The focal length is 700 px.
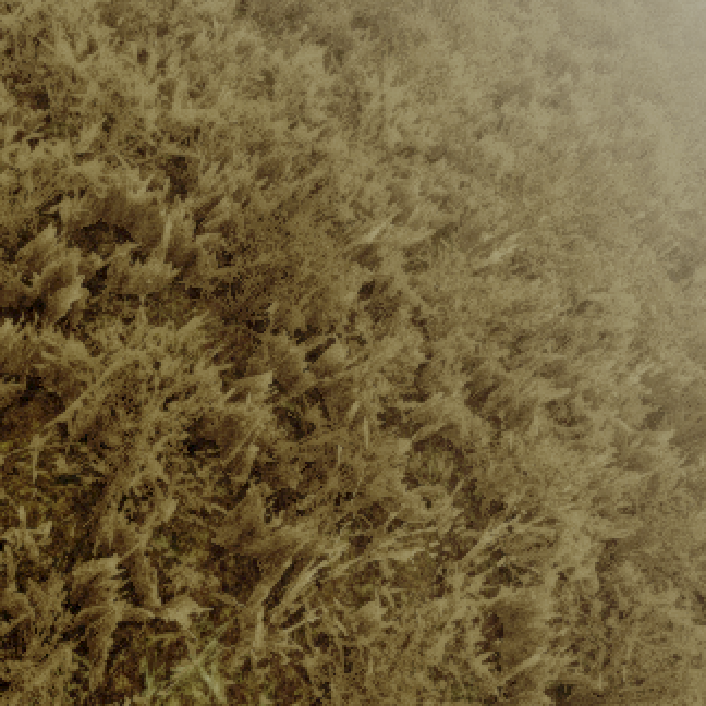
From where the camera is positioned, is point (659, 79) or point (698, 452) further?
point (659, 79)

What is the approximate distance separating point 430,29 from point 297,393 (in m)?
3.23

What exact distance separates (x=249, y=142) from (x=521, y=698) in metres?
2.95

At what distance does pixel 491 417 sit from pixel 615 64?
16.9 ft

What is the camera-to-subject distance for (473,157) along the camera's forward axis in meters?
4.98

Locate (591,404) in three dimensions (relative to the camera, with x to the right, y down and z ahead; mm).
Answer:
(1372, 268, 4030)

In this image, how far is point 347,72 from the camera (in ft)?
15.1

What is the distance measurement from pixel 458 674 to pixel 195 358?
1718 millimetres

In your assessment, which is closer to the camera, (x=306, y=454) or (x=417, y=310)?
(x=306, y=454)

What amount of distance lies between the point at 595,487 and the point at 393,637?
1.61 meters

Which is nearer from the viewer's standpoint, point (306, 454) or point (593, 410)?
point (306, 454)

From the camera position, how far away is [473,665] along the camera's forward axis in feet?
9.97

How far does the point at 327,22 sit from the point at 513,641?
388cm

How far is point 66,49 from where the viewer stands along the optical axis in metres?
2.80

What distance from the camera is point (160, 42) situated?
3.58 m

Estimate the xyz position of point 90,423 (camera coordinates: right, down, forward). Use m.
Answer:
(-0.98, 0.24, 2.80)

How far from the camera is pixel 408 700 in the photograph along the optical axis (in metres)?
2.44

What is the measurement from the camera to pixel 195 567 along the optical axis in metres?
2.83

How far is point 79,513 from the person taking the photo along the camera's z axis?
280cm

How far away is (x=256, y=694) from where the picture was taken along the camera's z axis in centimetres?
287

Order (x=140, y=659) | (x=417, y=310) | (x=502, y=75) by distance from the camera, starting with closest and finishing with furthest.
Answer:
1. (x=140, y=659)
2. (x=417, y=310)
3. (x=502, y=75)

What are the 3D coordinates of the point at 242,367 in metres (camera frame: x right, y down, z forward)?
(-0.51, 0.04, 3.41)

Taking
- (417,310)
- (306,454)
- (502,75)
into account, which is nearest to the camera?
(306,454)
